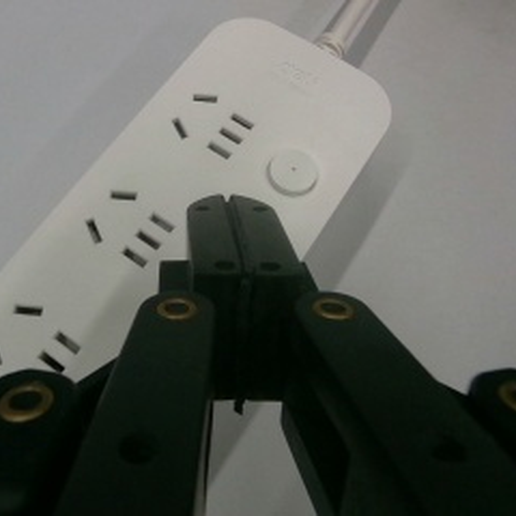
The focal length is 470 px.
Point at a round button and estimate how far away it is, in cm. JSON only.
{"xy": [293, 170], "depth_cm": 14.0}
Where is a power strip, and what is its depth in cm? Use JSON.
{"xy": [261, 123], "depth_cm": 14.7}
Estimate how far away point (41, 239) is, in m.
0.134
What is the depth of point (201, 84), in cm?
15.1
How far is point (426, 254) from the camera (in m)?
0.166
